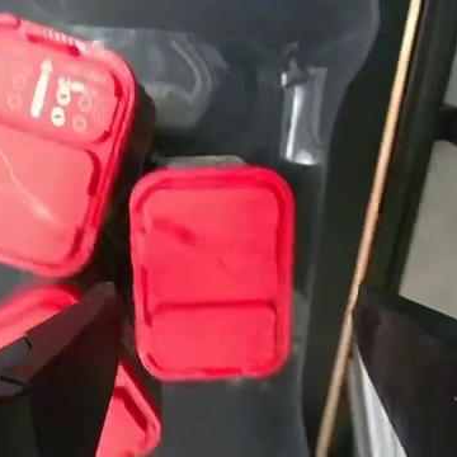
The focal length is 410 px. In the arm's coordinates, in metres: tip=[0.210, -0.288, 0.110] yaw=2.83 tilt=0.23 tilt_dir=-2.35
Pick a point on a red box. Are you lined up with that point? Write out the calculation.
Red box: pixel (211, 213)
Spot straight below the gripper: (227, 288)
Gap right in the image ≈ -0.005 m
Gap up in the image ≈ 0.023 m
Image right, in the arm's axes = (cos(yaw), sin(yaw)) = (cos(2.83), sin(2.83)) = (-0.952, 0.307)
Image up, in the arm's axes = (-sin(yaw), cos(yaw)) = (-0.307, -0.952)
Move = gap right × image right + gap up × image up = -0.005 × (-0.952, 0.307) + 0.023 × (-0.307, -0.952) = (-0.002, -0.023) m
Target = tip + move = (0.210, -0.288) + (-0.002, -0.023) = (0.208, -0.311) m
Distance to move = √((-0.002)² + (-0.023)²) = 0.023 m
Lined up (within 0.02 m)? 0.023 ≥ 0.02, so no
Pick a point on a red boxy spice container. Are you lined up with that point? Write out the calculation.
Red boxy spice container: pixel (47, 103)
Spot straight below the gripper: (227, 288)
Gap right in the image ≈ -0.051 m
Gap up in the image ≈ 0.055 m
Image right, in the arm's axes = (cos(yaw), sin(yaw)) = (cos(2.83), sin(2.83)) = (-0.952, 0.307)
Image up, in the arm's axes = (-sin(yaw), cos(yaw)) = (-0.307, -0.952)
Move = gap right × image right + gap up × image up = -0.051 × (-0.952, 0.307) + 0.055 × (-0.307, -0.952) = (0.032, -0.068) m
Target = tip + move = (0.210, -0.288) + (0.032, -0.068) = (0.242, -0.356) m
Distance to move = √(0.032² + (-0.068)²) = 0.075 m
Lined up (within 0.02 m)? 0.075 ≥ 0.02, so no
